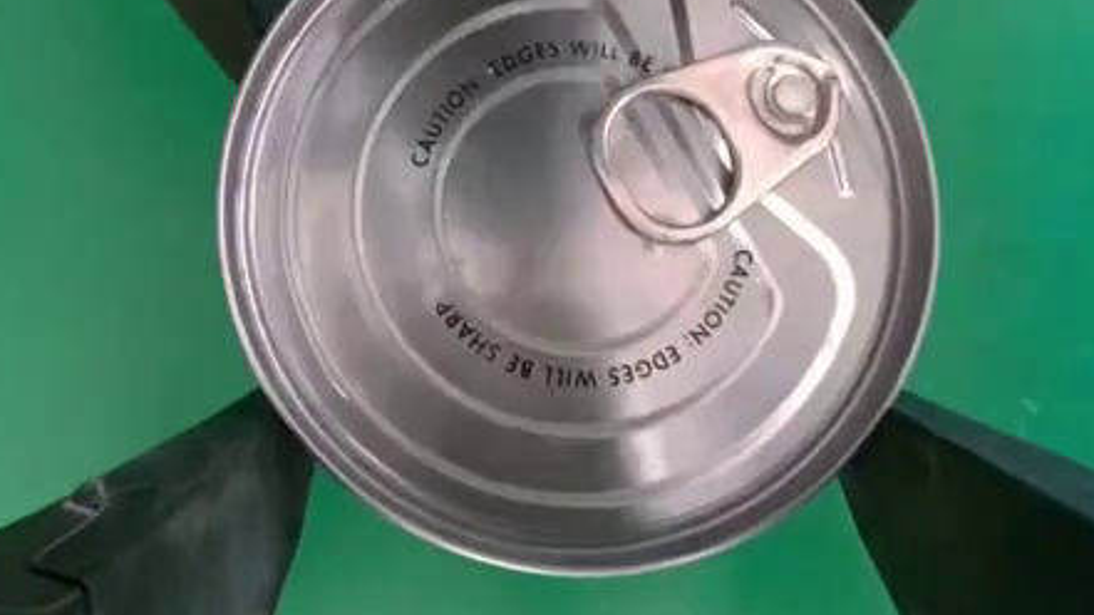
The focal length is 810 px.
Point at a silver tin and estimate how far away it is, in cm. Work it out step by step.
Position in the image: (584, 385)
Opposite edges: (222, 223), (936, 223)
Span in the image = 936 - 222 = 714 px
Physical span ≈ 8.0 cm
Depth = focal length * physical span / span in the image = 810 * 8.0 / 714 = 9.1 cm
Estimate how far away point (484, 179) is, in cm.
9.2
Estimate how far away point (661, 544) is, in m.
0.089
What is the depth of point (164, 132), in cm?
13.7
